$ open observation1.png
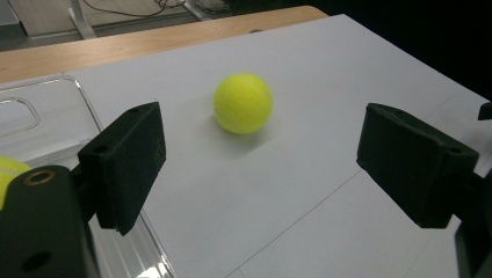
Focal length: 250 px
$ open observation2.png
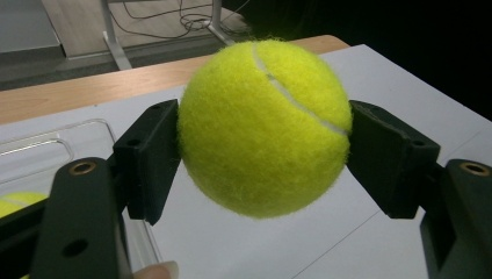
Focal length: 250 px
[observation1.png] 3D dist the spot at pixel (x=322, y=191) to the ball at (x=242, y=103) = 12.3 cm
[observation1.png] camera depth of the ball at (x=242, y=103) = 24.9 cm
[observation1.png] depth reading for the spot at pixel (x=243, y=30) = 50.8 cm
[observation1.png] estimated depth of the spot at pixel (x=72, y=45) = 37.8 cm
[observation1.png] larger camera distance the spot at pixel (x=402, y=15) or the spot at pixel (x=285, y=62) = the spot at pixel (x=402, y=15)
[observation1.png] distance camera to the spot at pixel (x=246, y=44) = 43.3 cm
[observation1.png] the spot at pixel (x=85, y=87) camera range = 29.7 cm
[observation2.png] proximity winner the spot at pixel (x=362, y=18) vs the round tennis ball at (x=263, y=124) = the round tennis ball at (x=263, y=124)
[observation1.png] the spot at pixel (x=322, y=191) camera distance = 26.4 cm
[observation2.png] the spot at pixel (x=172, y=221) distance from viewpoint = 24.3 cm
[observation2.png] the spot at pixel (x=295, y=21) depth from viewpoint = 162.9 cm
